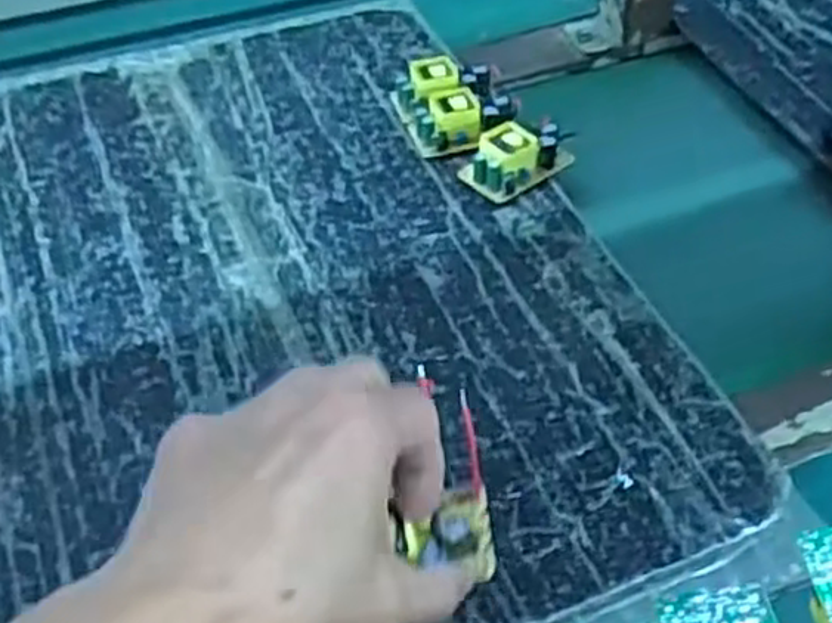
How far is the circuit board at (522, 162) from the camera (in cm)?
59.7
